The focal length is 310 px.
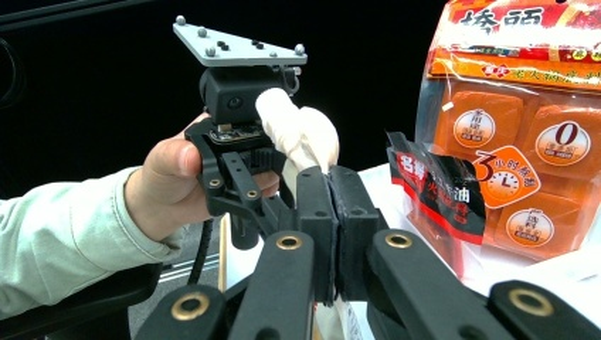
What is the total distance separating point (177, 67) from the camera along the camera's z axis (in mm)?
1069

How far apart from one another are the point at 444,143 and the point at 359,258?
26.8cm

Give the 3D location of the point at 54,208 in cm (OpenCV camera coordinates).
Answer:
(-21.8, 3.5, 27.2)

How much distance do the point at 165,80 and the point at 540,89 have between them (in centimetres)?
109.5

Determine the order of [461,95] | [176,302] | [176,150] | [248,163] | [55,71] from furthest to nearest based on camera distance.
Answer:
[55,71], [461,95], [248,163], [176,150], [176,302]

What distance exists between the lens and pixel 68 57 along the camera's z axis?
1019 mm

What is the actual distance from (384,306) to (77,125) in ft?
4.438

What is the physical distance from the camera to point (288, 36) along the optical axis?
1072 mm

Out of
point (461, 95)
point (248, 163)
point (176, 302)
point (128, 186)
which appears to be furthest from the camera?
point (461, 95)

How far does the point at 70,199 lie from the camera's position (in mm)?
275

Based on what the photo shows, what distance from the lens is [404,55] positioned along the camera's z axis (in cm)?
116.8

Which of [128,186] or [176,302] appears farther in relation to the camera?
[128,186]

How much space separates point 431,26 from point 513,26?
99.9 centimetres

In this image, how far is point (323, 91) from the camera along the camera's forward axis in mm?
1185

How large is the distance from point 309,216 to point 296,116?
0.061 metres

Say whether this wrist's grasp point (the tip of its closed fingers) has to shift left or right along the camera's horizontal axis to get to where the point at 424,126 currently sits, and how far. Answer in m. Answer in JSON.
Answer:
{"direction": "right", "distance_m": 0.119}

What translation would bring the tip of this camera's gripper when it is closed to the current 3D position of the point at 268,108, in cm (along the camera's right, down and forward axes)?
(-2.4, -3.7, 3.9)

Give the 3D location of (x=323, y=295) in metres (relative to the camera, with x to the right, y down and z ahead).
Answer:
(0.006, 0.033, 0.081)

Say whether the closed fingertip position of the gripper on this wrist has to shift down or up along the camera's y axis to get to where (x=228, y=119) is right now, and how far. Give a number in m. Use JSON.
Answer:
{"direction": "up", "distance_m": 0.039}

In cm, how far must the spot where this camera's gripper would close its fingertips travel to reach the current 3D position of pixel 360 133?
122.1

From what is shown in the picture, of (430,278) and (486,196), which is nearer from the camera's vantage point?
(430,278)

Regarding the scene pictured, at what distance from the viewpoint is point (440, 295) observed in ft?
0.176

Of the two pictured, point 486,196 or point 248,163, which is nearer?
point 248,163

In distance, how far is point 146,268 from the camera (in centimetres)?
35.5

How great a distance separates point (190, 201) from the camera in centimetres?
25.5

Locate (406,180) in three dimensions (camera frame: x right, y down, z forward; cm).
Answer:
(10.3, 1.0, 29.9)

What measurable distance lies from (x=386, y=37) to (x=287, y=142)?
1.156 m
